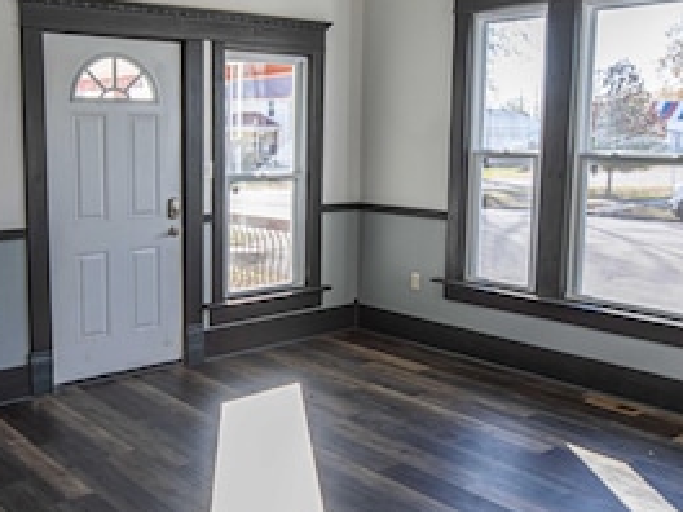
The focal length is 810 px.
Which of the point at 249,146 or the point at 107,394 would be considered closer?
the point at 107,394

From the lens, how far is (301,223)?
580cm

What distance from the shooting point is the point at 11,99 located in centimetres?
415

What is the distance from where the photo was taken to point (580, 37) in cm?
476

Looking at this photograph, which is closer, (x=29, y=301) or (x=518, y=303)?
(x=29, y=301)

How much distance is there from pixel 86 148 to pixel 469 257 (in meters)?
2.57

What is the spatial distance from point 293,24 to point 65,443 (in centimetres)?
310

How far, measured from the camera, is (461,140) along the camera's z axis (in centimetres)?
539

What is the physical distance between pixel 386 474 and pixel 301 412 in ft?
2.84

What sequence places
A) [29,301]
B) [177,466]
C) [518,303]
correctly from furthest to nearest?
[518,303] → [29,301] → [177,466]

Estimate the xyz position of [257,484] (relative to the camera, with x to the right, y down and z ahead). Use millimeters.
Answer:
(-378, 990, 3516)

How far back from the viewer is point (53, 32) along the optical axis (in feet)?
14.0

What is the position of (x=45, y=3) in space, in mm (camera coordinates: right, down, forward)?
(-1609, -1366, 4189)

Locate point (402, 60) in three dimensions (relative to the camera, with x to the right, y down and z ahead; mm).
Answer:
(400, -1363, 5677)

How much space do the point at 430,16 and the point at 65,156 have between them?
102 inches

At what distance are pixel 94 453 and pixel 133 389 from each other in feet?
3.02

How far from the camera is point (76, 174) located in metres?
4.50

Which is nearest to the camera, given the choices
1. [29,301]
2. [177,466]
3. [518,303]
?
[177,466]

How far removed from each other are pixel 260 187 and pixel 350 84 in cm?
108

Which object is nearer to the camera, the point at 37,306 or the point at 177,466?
the point at 177,466

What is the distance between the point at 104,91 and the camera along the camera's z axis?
4.56 meters

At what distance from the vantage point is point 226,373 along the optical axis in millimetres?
5030

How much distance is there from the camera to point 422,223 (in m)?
5.70
